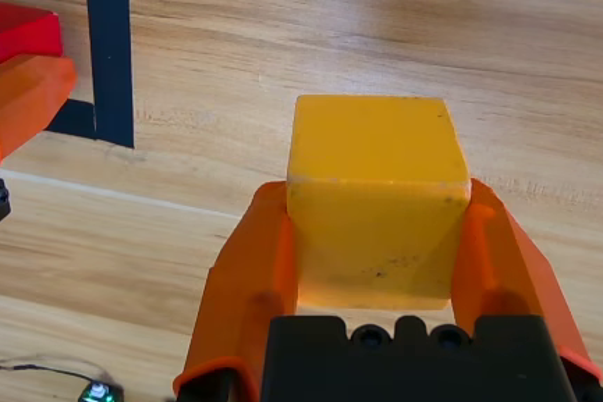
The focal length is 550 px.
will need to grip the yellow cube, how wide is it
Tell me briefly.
For the yellow cube, the width is 4.1 centimeters.
